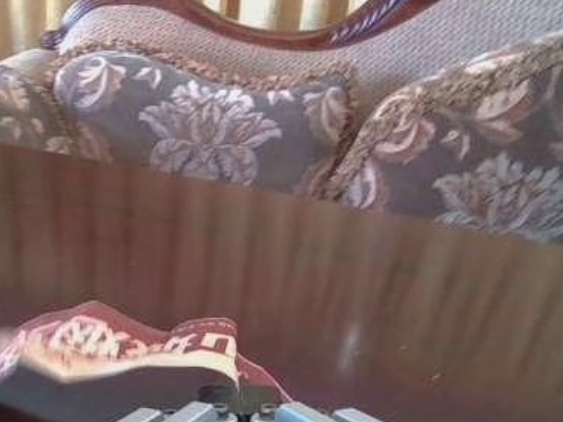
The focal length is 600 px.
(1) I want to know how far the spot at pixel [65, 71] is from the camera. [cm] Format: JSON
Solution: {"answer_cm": 137.6}
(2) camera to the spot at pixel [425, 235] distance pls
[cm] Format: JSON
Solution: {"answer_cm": 42.0}
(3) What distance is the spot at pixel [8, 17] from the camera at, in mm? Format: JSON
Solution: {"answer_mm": 2174}
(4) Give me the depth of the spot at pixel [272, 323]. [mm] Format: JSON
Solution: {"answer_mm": 308}
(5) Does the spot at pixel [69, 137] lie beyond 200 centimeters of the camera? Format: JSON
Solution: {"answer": false}
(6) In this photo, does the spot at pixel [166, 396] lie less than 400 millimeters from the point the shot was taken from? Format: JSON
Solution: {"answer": true}
